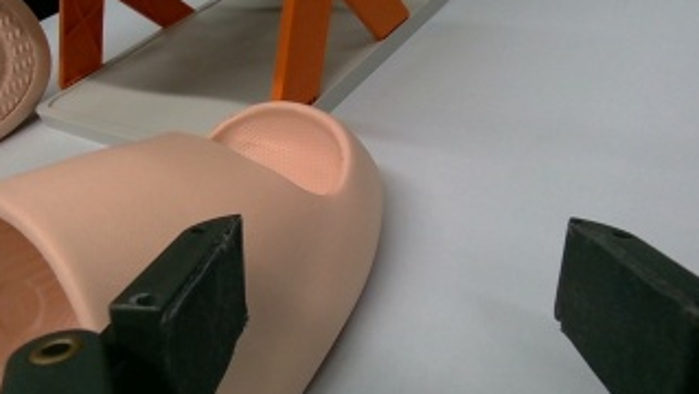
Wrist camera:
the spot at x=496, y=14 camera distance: 34 centimeters
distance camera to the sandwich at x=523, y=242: not in the image
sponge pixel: not in view
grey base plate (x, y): x=220, y=55
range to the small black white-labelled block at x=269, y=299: small black white-labelled block not visible
